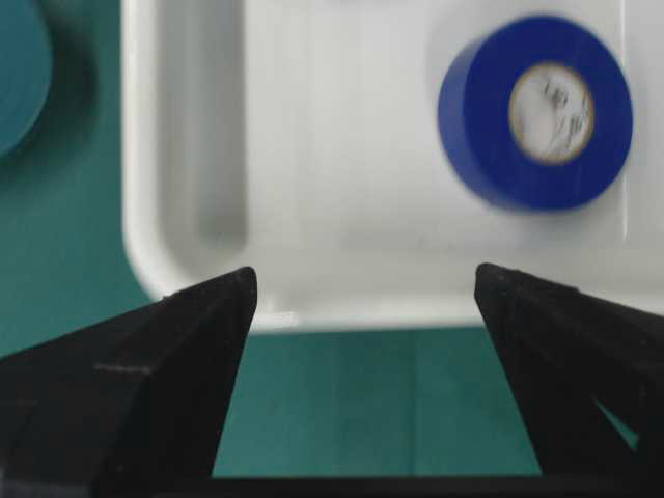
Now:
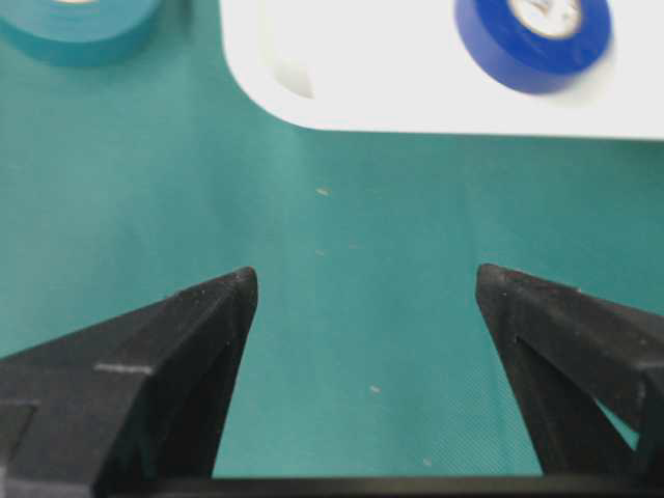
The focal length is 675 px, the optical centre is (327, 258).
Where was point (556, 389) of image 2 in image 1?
on the gripper
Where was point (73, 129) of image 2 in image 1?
out of view
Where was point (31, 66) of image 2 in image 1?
out of view
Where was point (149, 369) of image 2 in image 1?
on the gripper
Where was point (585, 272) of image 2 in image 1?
hidden
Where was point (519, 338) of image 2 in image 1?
on the gripper
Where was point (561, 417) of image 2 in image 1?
on the gripper
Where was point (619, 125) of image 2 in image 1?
hidden
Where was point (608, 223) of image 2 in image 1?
hidden
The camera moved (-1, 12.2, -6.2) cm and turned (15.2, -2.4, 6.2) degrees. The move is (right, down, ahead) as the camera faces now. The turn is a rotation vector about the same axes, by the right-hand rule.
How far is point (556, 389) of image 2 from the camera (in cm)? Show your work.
Match in image 1: it moves with the camera, so can't triangulate
Depth by eye ≈ 12.5 cm
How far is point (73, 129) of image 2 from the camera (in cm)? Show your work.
Match in image 1: out of view, so can't triangulate
Depth by eye ≈ 26.1 cm
